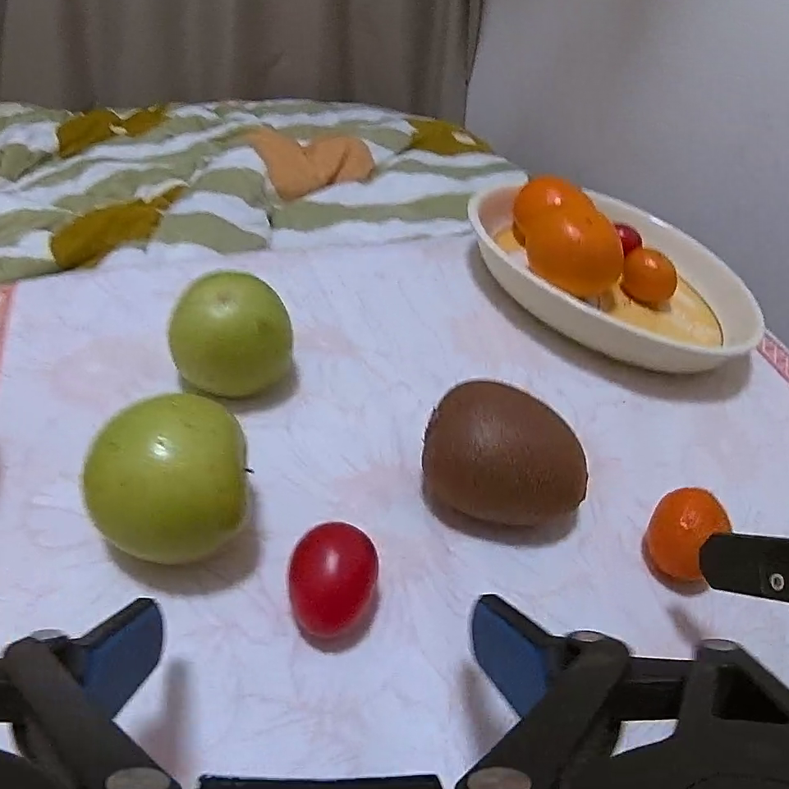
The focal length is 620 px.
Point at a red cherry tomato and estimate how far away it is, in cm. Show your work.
Location: (336, 565)
Edge pixels: (333, 522), (333, 637)
Span in the image = 637 − 522 = 115 px
Actual span ≈ 3.4 cm
Depth = focal length × actual span / span in the image = 620 × 3.4 / 115 = 18.3 cm
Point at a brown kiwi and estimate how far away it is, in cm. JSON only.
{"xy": [500, 457], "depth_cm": 19.8}
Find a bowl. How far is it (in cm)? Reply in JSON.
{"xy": [573, 317], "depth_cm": 27.6}
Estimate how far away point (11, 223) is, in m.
0.686
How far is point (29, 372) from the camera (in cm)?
25.6
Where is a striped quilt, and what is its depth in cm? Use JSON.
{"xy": [21, 194], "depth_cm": 76.7}
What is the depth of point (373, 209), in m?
0.808
